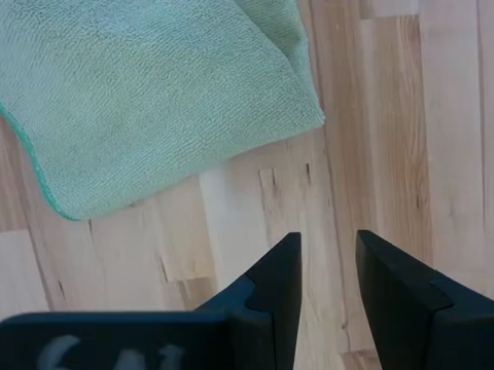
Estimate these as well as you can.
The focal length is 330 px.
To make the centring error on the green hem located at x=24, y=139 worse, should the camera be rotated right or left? right
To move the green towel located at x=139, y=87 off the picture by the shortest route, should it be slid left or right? left
